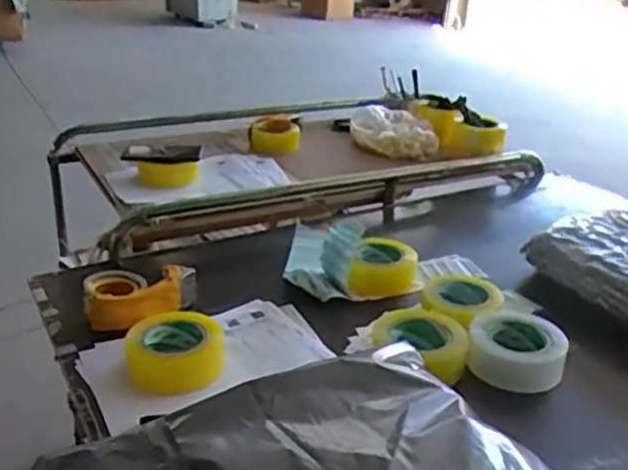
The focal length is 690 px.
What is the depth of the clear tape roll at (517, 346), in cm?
90.7
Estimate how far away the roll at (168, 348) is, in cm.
90.8
